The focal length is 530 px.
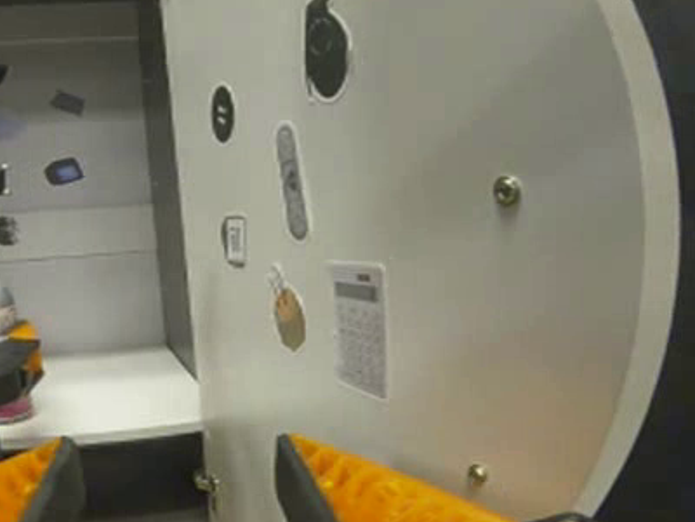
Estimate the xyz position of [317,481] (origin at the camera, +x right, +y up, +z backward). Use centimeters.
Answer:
(-0.4, -6.3, -12.4)

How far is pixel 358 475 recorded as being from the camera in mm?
128

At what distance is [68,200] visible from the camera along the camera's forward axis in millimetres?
655

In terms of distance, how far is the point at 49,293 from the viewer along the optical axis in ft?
2.136

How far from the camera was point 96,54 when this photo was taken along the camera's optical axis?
64.9cm

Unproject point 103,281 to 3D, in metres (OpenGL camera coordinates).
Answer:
(-0.344, -0.033, -0.692)

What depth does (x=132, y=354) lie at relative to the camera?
66.1 centimetres

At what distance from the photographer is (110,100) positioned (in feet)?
2.200

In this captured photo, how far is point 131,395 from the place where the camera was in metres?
0.513

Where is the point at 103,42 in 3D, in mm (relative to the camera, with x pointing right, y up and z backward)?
(-333, 372, -652)

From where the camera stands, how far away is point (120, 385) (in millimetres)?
540

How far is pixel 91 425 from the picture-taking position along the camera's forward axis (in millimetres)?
429
